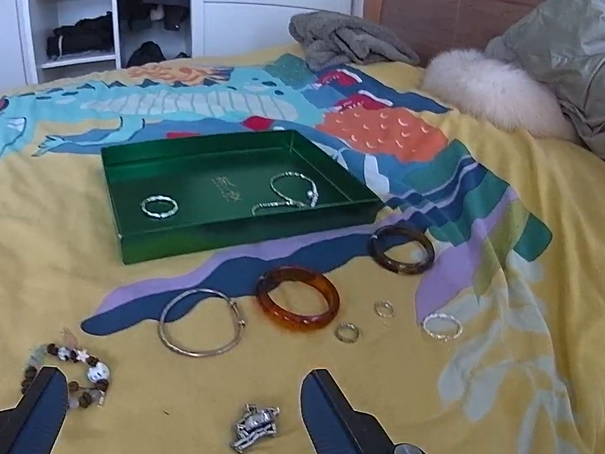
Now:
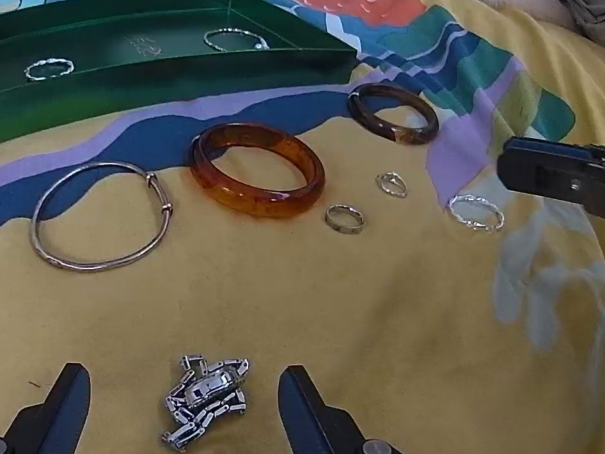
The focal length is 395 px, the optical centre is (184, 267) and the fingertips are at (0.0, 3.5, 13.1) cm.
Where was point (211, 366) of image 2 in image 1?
[259, 410]
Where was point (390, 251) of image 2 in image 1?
[373, 355]
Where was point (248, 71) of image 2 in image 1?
[300, 217]
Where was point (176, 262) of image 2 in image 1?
[245, 355]
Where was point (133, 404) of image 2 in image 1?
[217, 426]
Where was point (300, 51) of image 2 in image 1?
[337, 206]
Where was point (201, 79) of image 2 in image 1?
[266, 224]
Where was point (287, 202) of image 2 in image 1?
[313, 322]
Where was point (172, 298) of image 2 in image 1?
[241, 374]
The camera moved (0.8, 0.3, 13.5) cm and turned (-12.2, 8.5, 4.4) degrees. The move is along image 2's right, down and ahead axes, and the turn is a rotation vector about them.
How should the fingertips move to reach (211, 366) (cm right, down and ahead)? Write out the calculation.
Match in image 1: (259, 410)
Lens distortion: too large to triangulate
Depth by eye: about 13.8 cm
Right of the camera: about 1.0 cm
Down from the camera: about 3.6 cm
Offset = (right, down, depth) - fingertips = (1.0, 3.6, 13.8) - (0.0, 3.5, 13.1) = (1.0, 0.1, 0.7) cm
Is that point where the fingertips would close? maybe
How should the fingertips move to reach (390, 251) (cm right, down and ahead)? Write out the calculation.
Match in image 1: (373, 355)
Lens distortion: too large to triangulate
Depth by eye: about 17.4 cm
Right of the camera: about 10.1 cm
Down from the camera: about -0.8 cm
Offset = (right, down, depth) - fingertips = (10.1, -0.8, 17.4) - (0.0, 3.5, 13.1) = (10.1, -4.3, 4.3) cm
Is that point where the fingertips would close? no
